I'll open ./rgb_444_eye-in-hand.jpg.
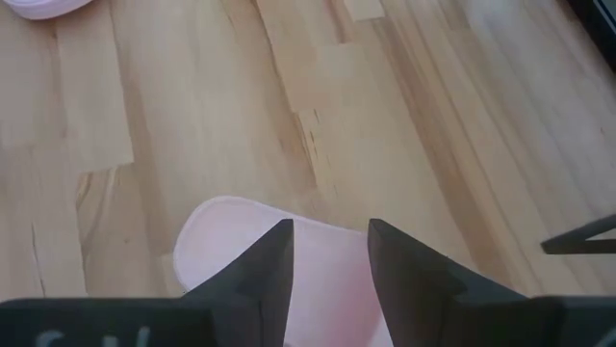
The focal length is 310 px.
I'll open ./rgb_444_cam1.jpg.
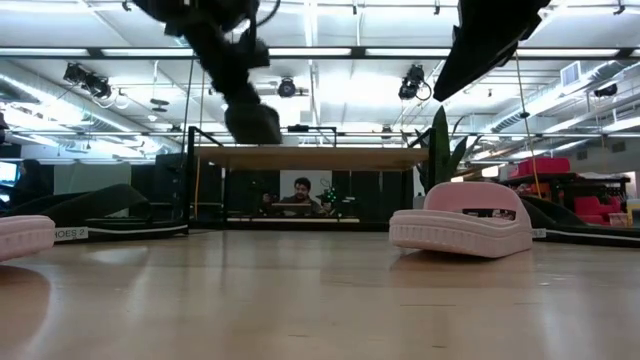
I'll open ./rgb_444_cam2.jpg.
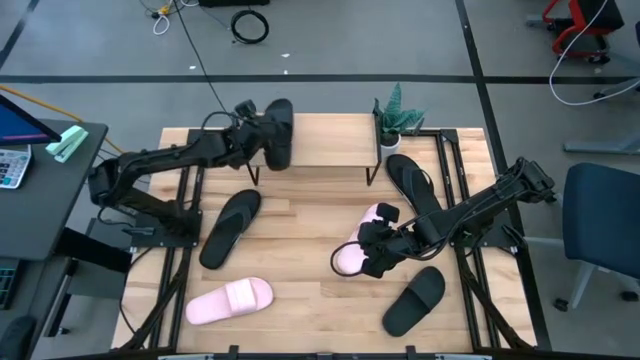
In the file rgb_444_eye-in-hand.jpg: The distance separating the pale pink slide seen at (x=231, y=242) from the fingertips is 0.128 meters.
